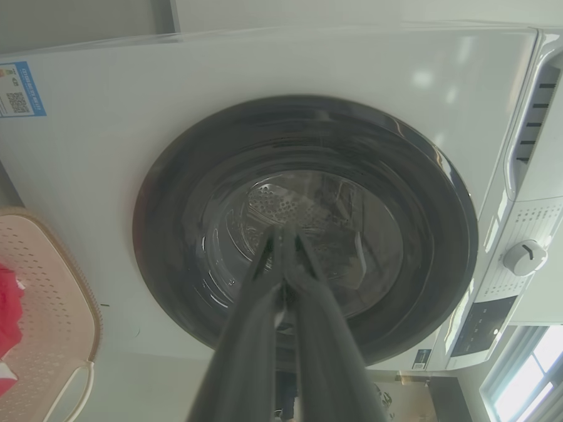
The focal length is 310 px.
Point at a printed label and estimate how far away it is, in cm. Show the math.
Position in the image: (0, 82)
Endpoints: (0, 64), (5, 116)
Span in pixels = √((5 - 0)² + (116 - 64)²) = 52 px
True span ≈ 6.6 cm
Distance = focal length × true span / span in pixels = 310 × 6.6 / 52 = 39.3 cm
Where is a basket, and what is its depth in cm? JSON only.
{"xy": [5, 233], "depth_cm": 38.5}
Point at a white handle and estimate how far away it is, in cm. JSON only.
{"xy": [86, 366], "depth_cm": 45.6}
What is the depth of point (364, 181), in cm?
38.5
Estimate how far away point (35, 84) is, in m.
0.36
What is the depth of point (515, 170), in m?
0.39
